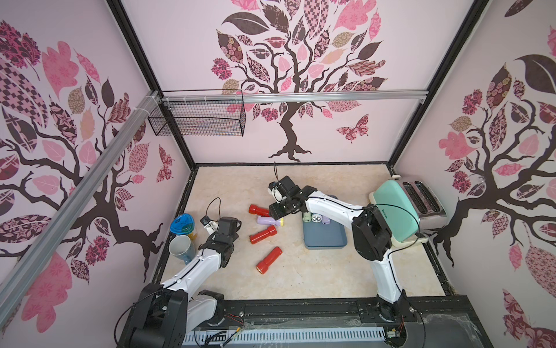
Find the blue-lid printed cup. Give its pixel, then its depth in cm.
(183, 224), 87.9 cm
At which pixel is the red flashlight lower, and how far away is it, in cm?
(261, 268), 82.2 cm
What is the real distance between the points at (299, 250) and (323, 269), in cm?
12.2
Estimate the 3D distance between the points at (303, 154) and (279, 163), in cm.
15.2
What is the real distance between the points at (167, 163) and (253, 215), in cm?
49.3
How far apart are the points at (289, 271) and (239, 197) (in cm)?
44.8
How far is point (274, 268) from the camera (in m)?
0.860
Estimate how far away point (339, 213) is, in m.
0.586
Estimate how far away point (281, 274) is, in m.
0.851
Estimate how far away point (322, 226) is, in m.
0.965
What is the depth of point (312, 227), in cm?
97.3
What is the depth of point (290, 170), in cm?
120.8
